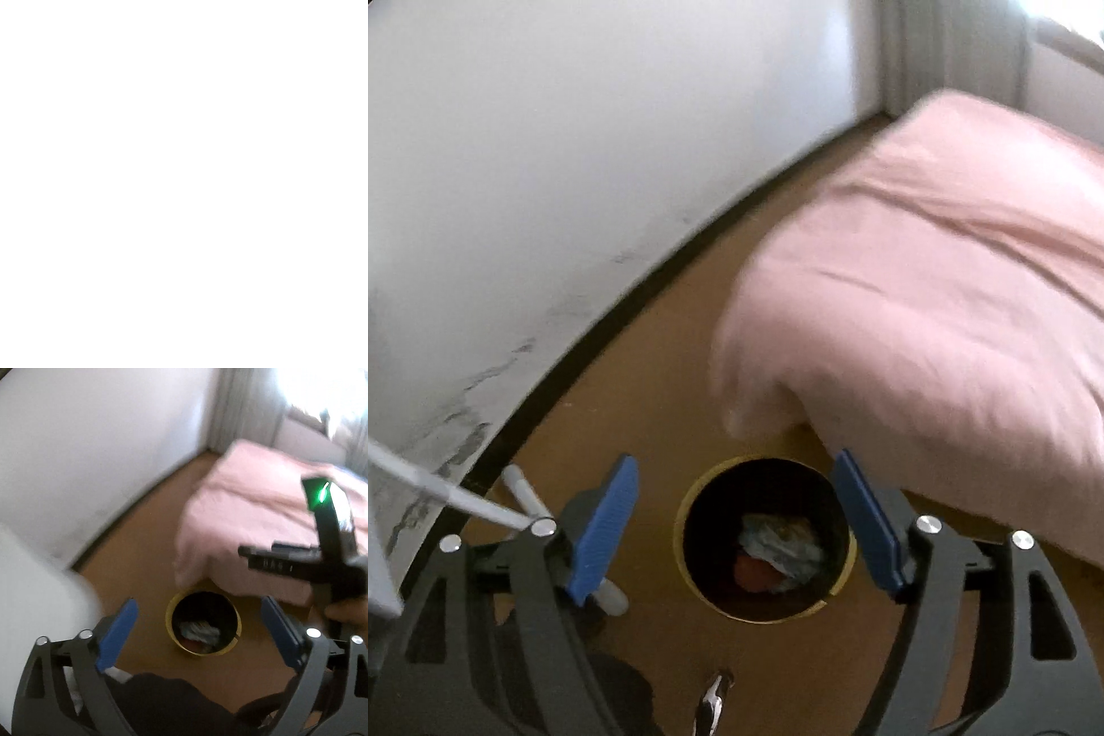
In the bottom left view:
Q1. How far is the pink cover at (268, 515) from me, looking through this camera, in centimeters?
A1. 69.5

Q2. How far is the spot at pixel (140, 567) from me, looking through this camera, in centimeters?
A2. 95.4

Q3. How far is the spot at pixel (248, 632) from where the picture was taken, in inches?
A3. 29.1

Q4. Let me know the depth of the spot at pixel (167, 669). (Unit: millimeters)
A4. 613

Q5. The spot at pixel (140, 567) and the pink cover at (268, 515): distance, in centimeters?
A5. 71.4

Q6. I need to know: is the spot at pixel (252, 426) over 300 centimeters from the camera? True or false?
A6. false

